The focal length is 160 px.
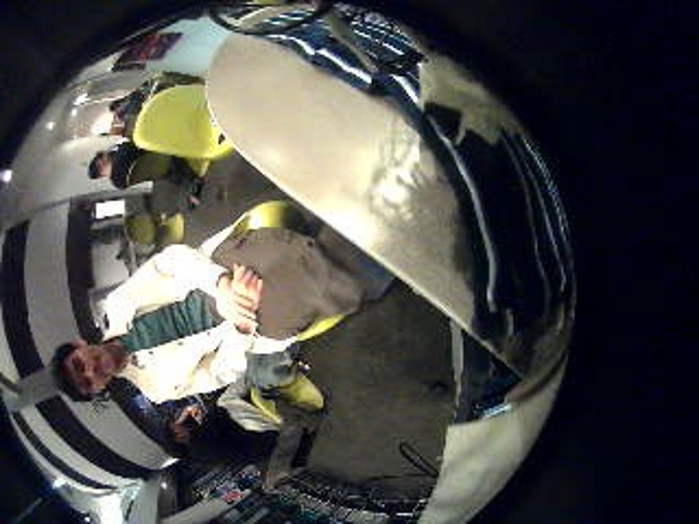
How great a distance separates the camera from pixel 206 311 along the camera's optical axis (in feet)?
1.69

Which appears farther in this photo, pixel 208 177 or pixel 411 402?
pixel 208 177

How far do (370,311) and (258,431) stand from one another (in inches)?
39.18

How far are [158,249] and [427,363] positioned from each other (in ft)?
10.29

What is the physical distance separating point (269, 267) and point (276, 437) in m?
1.05

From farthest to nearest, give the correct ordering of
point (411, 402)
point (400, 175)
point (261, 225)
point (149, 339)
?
point (411, 402) > point (261, 225) > point (149, 339) > point (400, 175)

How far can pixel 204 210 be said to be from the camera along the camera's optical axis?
1.56 meters

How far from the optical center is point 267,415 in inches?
35.82

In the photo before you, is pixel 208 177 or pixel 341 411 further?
pixel 208 177

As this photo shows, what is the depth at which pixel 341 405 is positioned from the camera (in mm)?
1109

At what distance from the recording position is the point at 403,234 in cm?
7.0

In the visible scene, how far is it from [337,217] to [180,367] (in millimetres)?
584

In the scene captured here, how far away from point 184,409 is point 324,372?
132.1 cm

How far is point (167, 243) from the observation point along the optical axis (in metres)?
2.02

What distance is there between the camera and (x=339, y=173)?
3.15 inches

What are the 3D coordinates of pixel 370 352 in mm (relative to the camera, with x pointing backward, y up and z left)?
(-871, -371, -513)

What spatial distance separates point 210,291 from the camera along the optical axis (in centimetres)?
43.9

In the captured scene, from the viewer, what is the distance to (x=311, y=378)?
1.24 m

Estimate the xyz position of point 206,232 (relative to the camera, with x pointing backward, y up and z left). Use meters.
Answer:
(-1.637, 0.639, 0.852)

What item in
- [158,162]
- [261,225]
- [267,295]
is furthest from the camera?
[158,162]

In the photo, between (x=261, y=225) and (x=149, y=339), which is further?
(x=261, y=225)

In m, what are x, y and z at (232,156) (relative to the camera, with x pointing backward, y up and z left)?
(-1.102, 1.144, 0.437)

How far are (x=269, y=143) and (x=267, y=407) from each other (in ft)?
3.98
